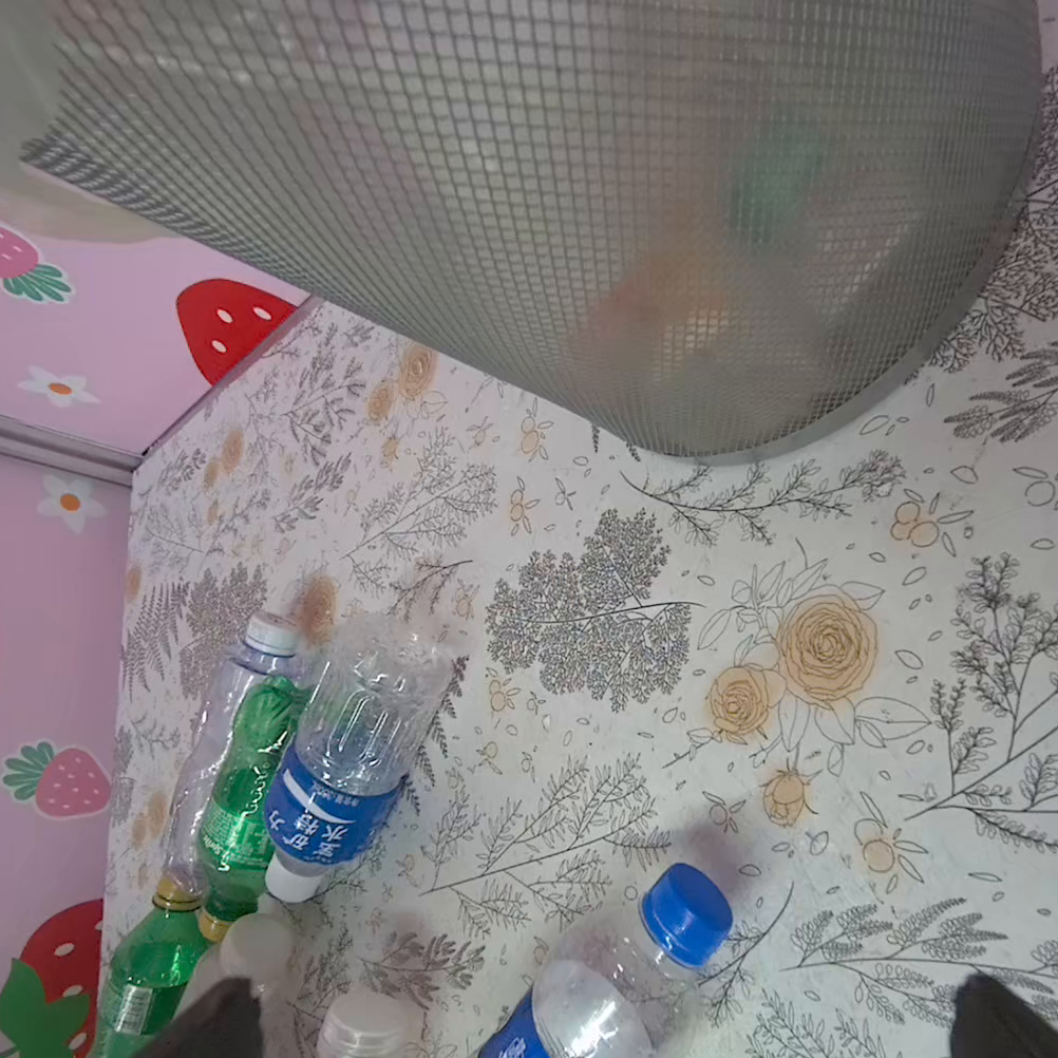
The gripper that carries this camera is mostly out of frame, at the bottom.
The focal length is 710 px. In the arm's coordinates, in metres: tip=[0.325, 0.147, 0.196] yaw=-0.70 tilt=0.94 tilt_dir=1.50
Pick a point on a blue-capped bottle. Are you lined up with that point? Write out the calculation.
Blue-capped bottle: pixel (592, 1040)
Spot straight below the gripper: (947, 890)
Gap right in the image ~ -0.114 m
Gap up in the image ~ -0.050 m
Image right, in the arm's axes = (cos(yaw), sin(yaw)) = (cos(-0.70), sin(-0.70)) = (0.765, -0.644)
Image up, in the arm's axes = (-sin(yaw), cos(yaw)) = (0.644, 0.765)
Move = gap right * image right + gap up * image up = -0.114 * (0.765, -0.644) + (-0.050) * (0.644, 0.765) = (-0.119, 0.035) m
Goal = tip + move = (0.325, 0.147) + (-0.119, 0.035) = (0.206, 0.182) m
Distance to move = sqrt((-0.119)**2 + 0.035**2) = 0.124 m
Lined up (within 0.02 m)? 0.124 >= 0.02, so no
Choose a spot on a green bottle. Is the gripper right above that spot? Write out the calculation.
Green bottle: pixel (269, 715)
Spot straight below the gripper: (947, 890)
Gap right in the image ~ -0.360 m
Gap up in the image ~ 0.078 m
Image right, in the arm's axes = (cos(yaw), sin(yaw)) = (cos(-0.70), sin(-0.70)) = (0.765, -0.644)
Image up, in the arm's axes = (-sin(yaw), cos(yaw)) = (0.644, 0.765)
Move = gap right * image right + gap up * image up = -0.360 * (0.765, -0.644) + 0.078 * (0.644, 0.765) = (-0.225, 0.292) m
Goal = tip + move = (0.325, 0.147) + (-0.225, 0.292) = (0.100, 0.439) m
Distance to move = sqrt((-0.225)**2 + 0.292**2) = 0.369 m
Lined up (within 0.02 m)? 0.369 >= 0.02, so no
